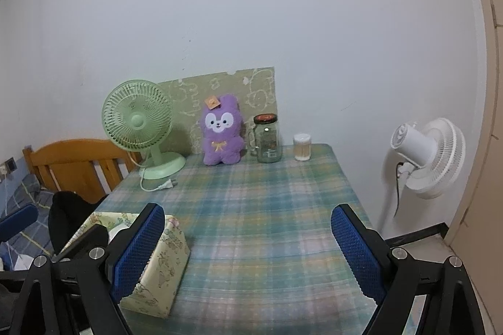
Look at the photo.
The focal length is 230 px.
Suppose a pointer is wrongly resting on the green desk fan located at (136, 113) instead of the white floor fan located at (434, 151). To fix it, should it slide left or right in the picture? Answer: right
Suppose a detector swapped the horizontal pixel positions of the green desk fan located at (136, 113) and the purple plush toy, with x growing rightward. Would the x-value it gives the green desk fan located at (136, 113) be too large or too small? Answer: too large
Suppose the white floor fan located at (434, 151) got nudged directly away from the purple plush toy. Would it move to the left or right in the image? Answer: right
